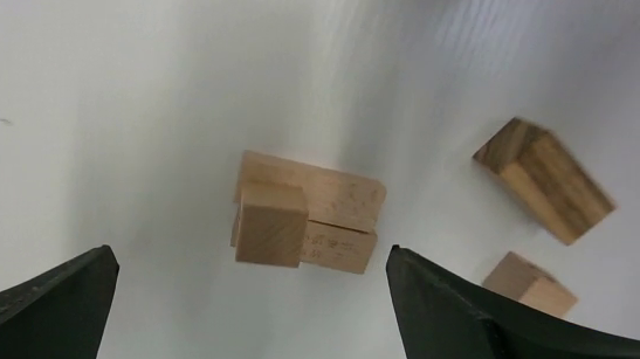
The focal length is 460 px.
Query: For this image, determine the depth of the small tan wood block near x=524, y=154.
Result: 21 centimetres.
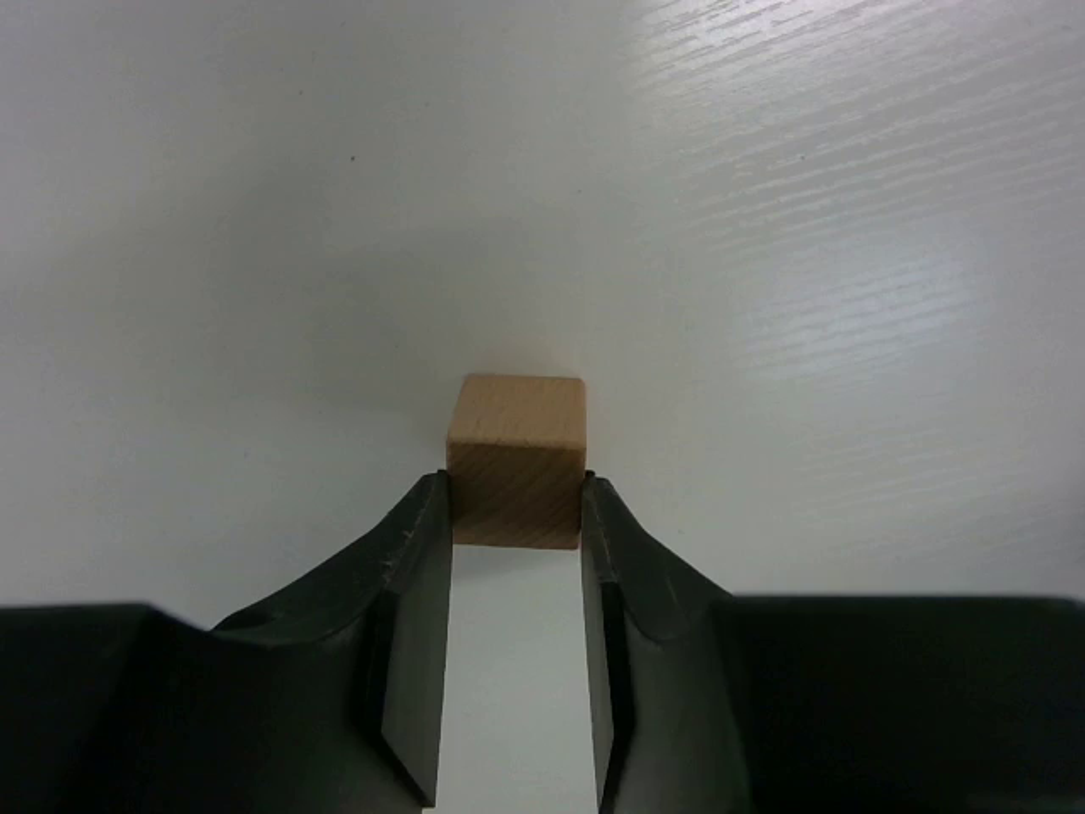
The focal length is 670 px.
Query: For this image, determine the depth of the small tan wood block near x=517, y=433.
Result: 14 centimetres.
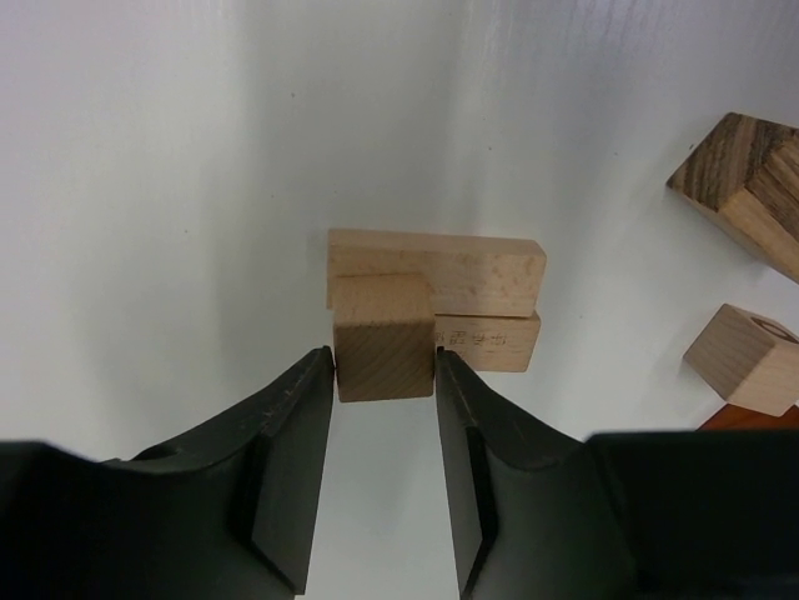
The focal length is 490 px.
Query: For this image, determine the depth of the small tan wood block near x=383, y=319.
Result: 14 centimetres.
